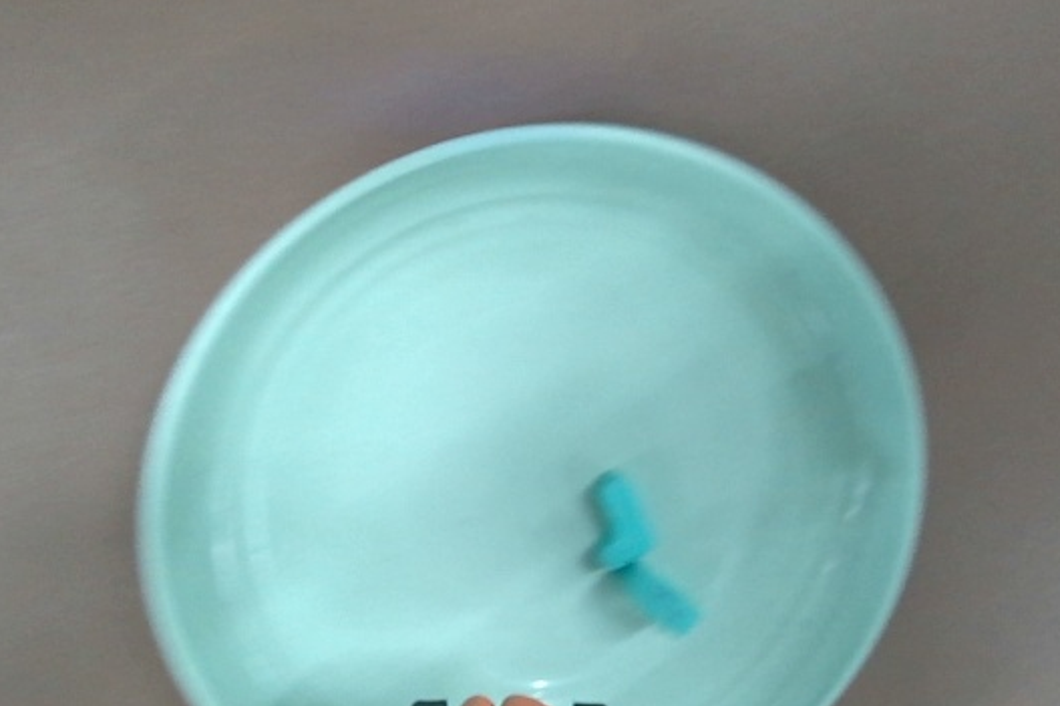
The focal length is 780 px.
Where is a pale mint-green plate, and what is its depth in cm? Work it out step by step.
Position in the image: (521, 312)
Edge pixels: (146, 459), (922, 470)
Size in pixels = sqrt((922 - 146)^2 + (470 - 459)^2) = 776 px
Actual size: about 19.3 cm
Depth = focal length * actual size / size in pixels = 780 * 19.3 / 776 = 19.4 cm
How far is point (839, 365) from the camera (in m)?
0.21
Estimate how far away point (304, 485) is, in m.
0.20
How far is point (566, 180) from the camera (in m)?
0.18
